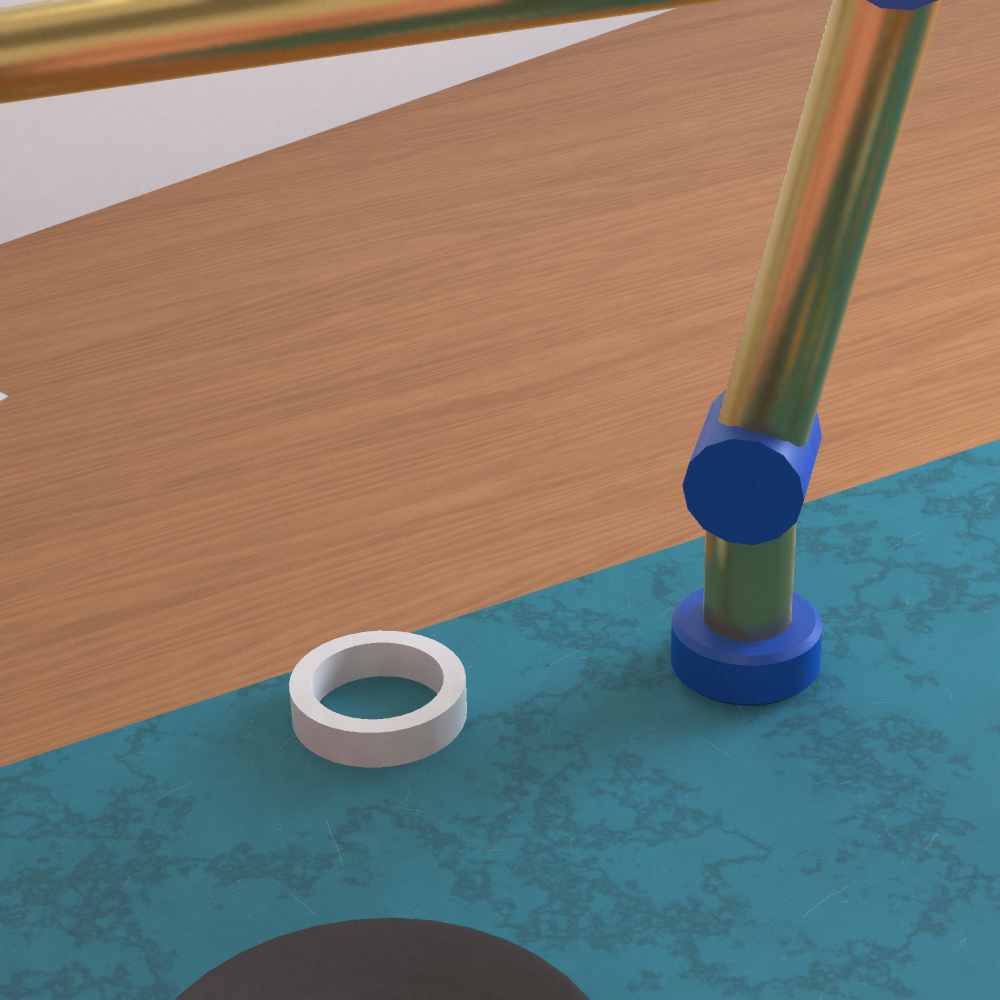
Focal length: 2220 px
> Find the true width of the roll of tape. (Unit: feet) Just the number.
0.3
